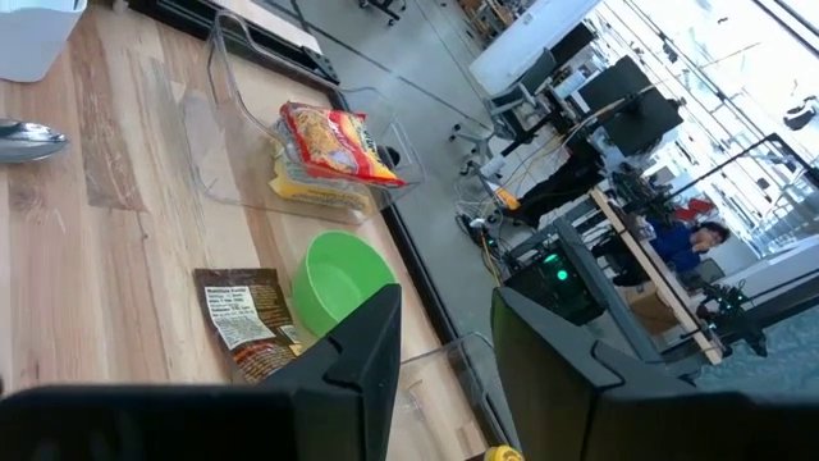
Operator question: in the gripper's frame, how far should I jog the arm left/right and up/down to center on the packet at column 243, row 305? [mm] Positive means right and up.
(-153, -128)
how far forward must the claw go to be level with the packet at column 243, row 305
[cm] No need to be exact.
21
